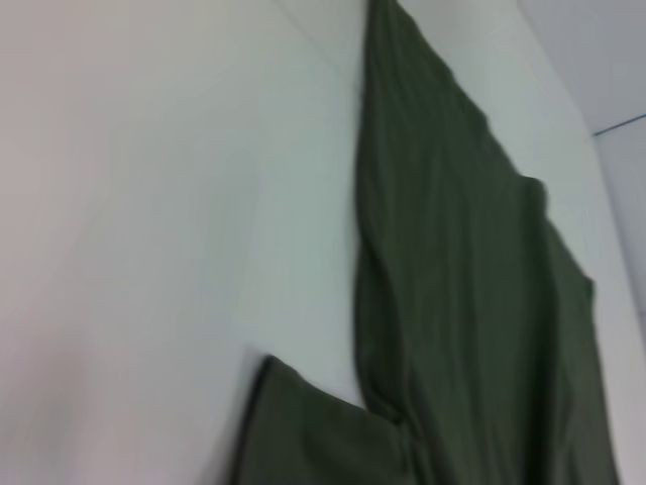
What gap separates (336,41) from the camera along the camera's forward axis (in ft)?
1.376

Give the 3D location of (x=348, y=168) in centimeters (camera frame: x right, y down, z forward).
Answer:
(2.1, -4.9, 38.2)

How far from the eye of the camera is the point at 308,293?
311mm

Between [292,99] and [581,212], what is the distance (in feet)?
2.228

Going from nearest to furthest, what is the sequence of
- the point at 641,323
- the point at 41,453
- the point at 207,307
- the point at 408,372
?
1. the point at 41,453
2. the point at 207,307
3. the point at 408,372
4. the point at 641,323

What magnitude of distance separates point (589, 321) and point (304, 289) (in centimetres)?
54.2

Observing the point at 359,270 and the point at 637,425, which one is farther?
the point at 637,425

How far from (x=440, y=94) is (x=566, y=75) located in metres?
0.697

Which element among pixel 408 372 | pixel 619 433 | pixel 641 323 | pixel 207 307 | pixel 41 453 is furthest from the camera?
pixel 641 323

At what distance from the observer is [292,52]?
0.368 m

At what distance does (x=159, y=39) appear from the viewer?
27.7cm

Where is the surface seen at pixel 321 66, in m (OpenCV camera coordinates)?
(0.004, -0.115, 0.392)

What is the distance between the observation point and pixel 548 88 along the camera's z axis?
0.994 meters

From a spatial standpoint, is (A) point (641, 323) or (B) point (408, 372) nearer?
(B) point (408, 372)

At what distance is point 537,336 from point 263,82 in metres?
0.350

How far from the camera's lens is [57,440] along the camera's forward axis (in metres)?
0.186

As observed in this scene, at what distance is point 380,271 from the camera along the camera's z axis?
1.178 ft

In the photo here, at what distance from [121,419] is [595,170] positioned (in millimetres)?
1079

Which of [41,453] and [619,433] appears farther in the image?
[619,433]

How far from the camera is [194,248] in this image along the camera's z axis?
0.837 ft

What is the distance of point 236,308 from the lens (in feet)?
0.870

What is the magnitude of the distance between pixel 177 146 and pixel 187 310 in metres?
0.073

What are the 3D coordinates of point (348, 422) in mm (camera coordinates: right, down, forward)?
(16, 84, 296)
